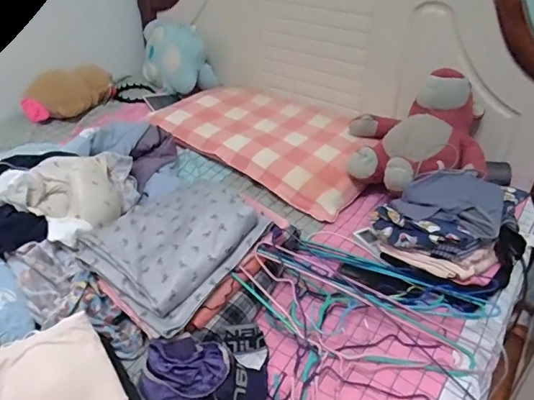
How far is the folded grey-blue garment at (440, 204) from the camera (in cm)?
84.3
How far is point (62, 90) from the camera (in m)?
1.38
